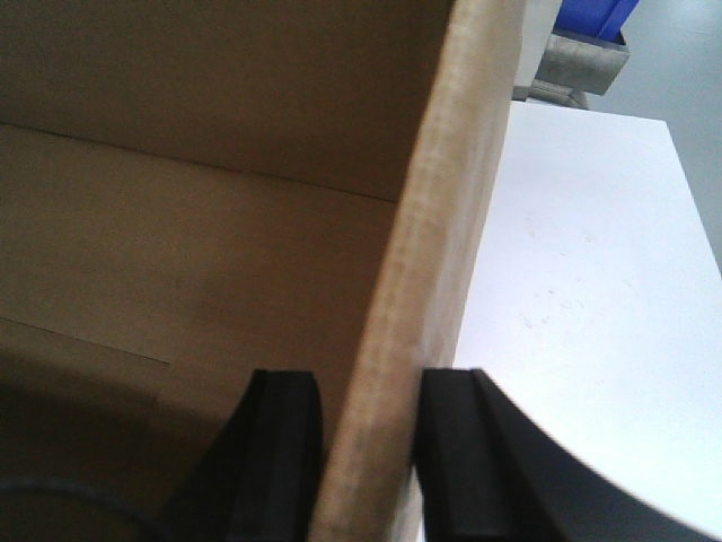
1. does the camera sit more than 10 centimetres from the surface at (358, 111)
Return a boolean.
True
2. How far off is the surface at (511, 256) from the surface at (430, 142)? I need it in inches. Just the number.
17.0
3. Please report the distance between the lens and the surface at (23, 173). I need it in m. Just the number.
0.385
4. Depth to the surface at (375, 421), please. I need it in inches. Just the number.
3.3
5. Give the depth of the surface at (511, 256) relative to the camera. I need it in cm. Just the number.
51.2
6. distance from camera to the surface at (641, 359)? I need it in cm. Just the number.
44.9
